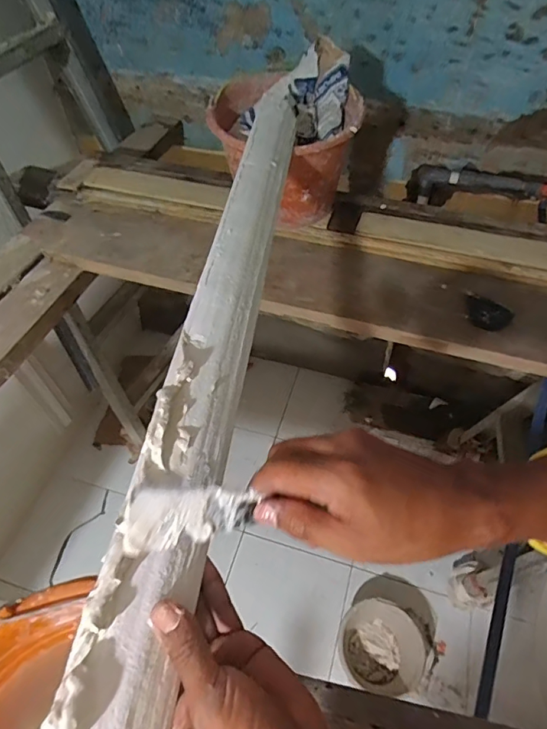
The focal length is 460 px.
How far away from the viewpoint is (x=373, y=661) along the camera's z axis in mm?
1454

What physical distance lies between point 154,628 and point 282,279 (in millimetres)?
673

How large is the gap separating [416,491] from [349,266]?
25.86 inches

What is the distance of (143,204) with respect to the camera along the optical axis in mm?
1029

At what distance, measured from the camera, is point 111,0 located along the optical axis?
1.237 metres

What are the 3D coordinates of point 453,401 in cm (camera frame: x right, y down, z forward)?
(79.0, 16.2, 203.4)

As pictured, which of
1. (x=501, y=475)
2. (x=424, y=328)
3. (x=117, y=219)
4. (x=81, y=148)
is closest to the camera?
(x=501, y=475)

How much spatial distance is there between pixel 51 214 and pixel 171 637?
1.046m

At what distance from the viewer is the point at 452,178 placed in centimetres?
129.9

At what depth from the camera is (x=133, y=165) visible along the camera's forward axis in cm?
107.8

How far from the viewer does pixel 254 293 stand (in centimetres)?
50.7

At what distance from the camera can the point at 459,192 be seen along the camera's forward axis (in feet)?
4.337

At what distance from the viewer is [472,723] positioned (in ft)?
1.512

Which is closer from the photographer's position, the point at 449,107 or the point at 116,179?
the point at 116,179

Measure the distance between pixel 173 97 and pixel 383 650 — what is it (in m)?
1.827

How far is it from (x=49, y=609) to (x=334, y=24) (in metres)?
1.299

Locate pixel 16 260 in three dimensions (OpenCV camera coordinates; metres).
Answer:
(-0.538, -0.217, 0.968)

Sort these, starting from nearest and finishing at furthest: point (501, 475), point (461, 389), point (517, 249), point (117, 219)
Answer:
point (501, 475) → point (517, 249) → point (117, 219) → point (461, 389)

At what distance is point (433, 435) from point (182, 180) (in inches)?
60.75

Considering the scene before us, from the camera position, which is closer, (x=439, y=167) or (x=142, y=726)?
(x=142, y=726)

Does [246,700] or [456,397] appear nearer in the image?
[246,700]

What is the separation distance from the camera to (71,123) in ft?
5.122

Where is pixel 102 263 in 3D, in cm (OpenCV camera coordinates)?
(-34.2, -20.2, 92.7)
